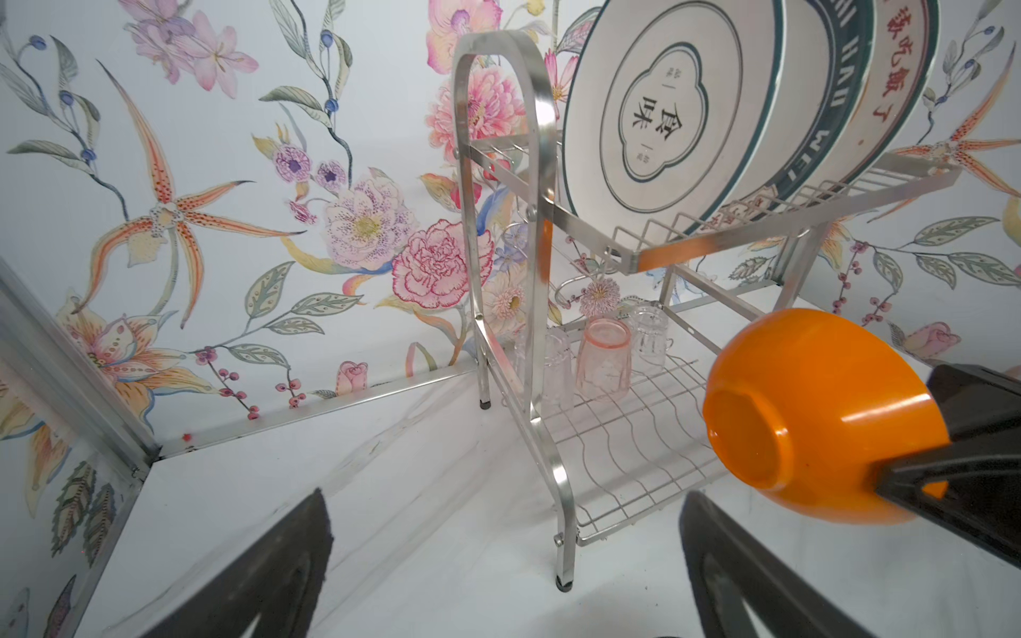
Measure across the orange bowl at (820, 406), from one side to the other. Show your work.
Physical span ≈ 9.7 cm
Edges: (781, 504), (867, 331)
Apparent span = sqrt((867 - 781)^2 + (504 - 331)^2) = 193 px
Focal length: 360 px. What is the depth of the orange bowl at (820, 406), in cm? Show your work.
Depth = focal length * physical span / apparent span = 360 * 9.7 / 193 = 18.1 cm
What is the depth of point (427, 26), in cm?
39.3
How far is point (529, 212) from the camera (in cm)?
21.8
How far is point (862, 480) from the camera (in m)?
0.167
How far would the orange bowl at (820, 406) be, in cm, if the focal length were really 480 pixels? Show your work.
Depth = focal length * physical span / apparent span = 480 * 9.7 / 193 = 24.1 cm
